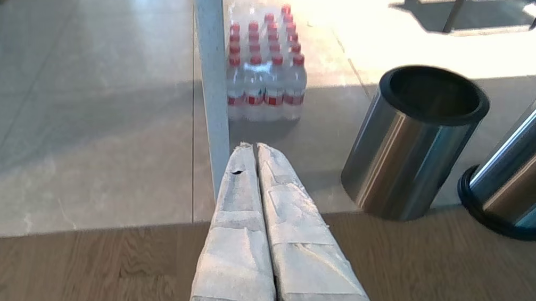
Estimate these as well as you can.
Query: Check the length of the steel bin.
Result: 37.7 cm
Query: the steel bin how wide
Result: 21.4 cm
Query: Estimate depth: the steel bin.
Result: 70.8 cm
